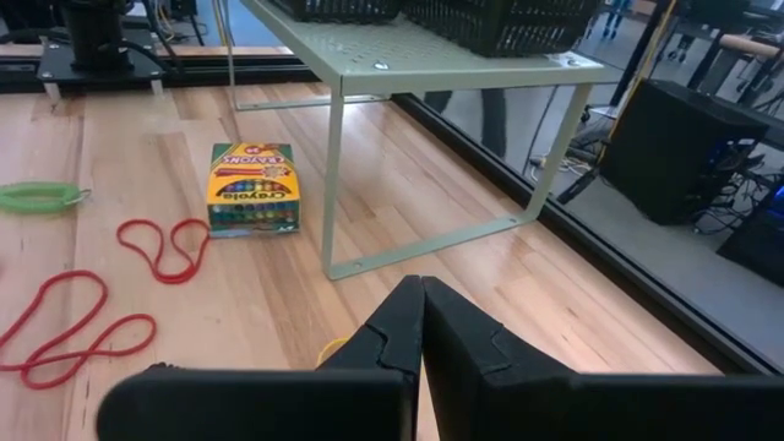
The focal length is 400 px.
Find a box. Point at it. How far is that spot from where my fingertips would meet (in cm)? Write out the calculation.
Where the fingertips would meet: pixel (428, 292), depth ≈ 10.9 cm
Box: pixel (251, 181), depth ≈ 34.0 cm
Forward = object depth - fingertip depth = 34.0 - 10.9 = 23.1 cm
Right of the fingertips ≈ -12.8 cm
Down from the fingertips ≈ -5.5 cm
Distance = sqrt(forward^2 + right^2 + down^2) = sqrt(23.1^2 + (-12.8)^2 + (-5.5)^2) = 27.0 cm
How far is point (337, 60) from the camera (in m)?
0.230
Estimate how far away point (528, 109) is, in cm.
314.0
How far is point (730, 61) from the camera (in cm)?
205.8
